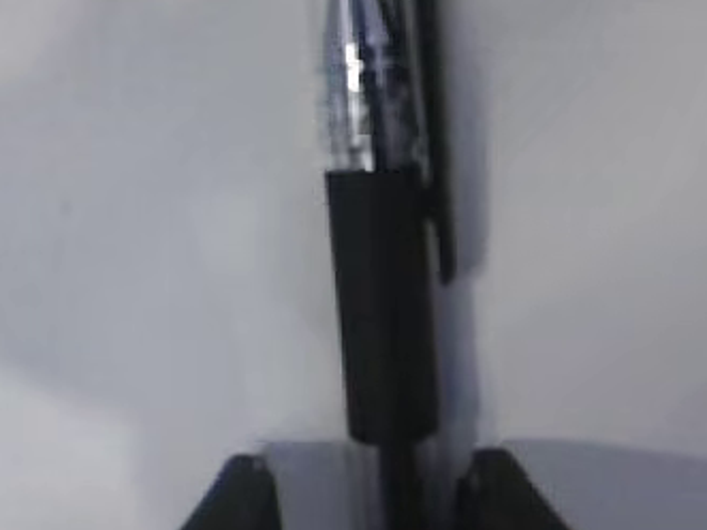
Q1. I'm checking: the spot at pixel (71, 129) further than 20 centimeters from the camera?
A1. No

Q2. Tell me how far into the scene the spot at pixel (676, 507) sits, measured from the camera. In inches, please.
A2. 4.8 inches

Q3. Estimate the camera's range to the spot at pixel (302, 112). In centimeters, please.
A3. 11.6 centimeters

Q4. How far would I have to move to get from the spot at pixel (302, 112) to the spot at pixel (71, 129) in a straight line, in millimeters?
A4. 26 millimeters

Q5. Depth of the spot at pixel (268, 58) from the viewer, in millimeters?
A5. 115 millimeters

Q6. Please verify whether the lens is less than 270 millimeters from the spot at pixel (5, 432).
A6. Yes

